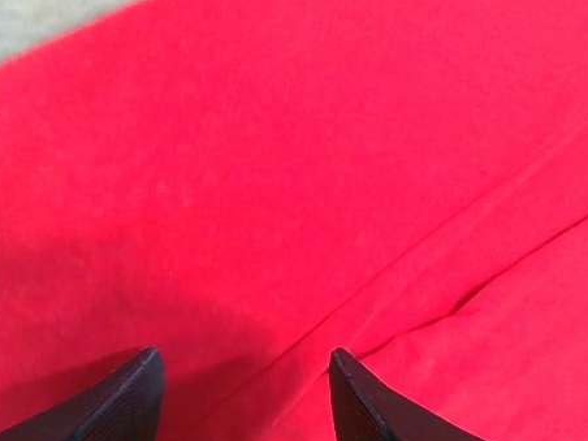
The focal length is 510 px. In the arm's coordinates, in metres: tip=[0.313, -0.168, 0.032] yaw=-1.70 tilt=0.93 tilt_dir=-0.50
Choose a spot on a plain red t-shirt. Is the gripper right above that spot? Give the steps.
Plain red t-shirt: pixel (236, 173)
Spot straight below the gripper: (221, 353)
Offset right in the image: about 0.005 m
Offset up in the image: about 0.057 m
Image right, in the arm's axes = (cos(yaw), sin(yaw)) = (cos(-1.70), sin(-1.70)) = (-0.129, -0.992)
Image up, in the arm's axes = (-sin(yaw), cos(yaw)) = (0.992, -0.129)
Move = offset right * image right + offset up * image up = 0.005 * (-0.129, -0.992) + 0.057 * (0.992, -0.129) = (0.056, -0.012) m
New position = tip + move = (0.313, -0.168) + (0.056, -0.012) = (0.369, -0.180) m
Length of the move = sqrt(0.056^2 + (-0.012)^2) = 0.057 m
Lined up (within 0.02 m)? 0.057 >= 0.02, so no
